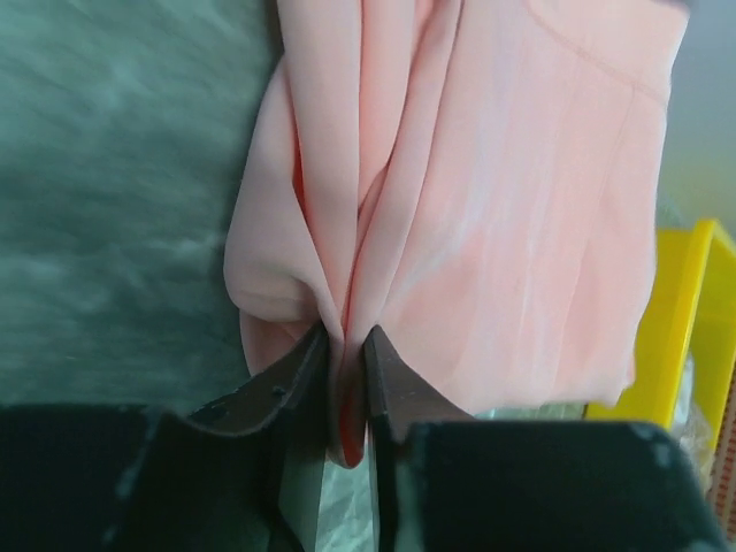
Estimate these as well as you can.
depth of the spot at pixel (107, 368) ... 12.8 cm
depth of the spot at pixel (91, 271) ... 12.2 cm
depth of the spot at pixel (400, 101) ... 15.2 cm
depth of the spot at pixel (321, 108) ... 13.5 cm
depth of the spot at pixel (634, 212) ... 24.5 cm
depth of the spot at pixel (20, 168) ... 10.8 cm
